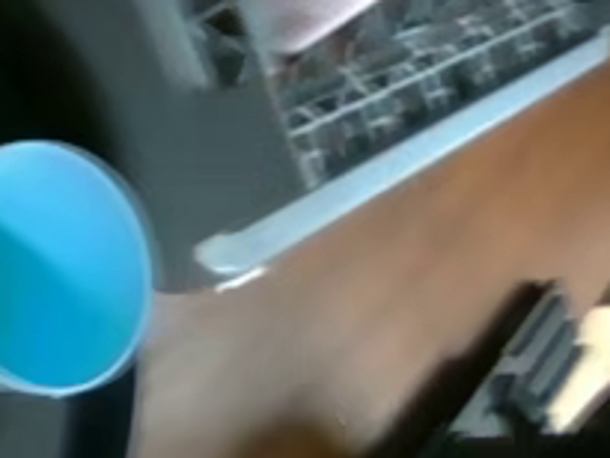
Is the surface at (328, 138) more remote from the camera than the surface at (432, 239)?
Nope.

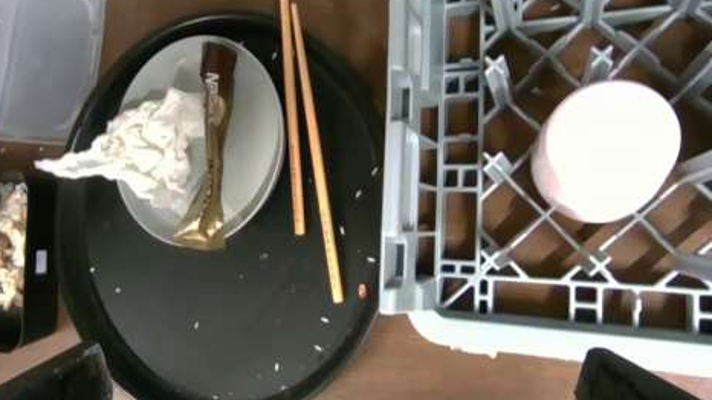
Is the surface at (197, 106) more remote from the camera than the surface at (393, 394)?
Yep.

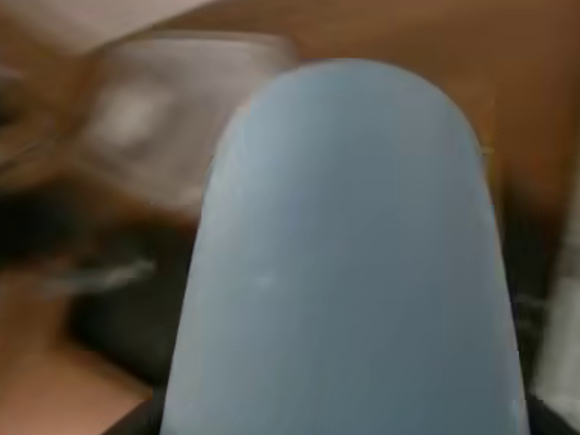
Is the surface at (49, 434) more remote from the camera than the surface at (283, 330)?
Yep.

